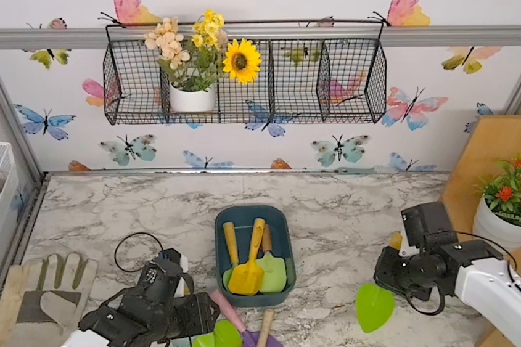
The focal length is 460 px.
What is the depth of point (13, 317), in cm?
96.6
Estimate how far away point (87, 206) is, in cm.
117.2
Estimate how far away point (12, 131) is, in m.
1.119
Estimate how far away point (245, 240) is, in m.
1.078
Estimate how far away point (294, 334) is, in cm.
95.2
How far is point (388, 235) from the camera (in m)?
1.110
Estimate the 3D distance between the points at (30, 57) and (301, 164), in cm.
70.3
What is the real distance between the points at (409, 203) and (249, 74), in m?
0.579
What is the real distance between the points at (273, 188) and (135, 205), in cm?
35.5
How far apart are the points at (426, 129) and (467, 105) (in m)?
0.103
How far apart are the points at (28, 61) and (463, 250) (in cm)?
93.4
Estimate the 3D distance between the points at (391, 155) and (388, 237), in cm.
25.5
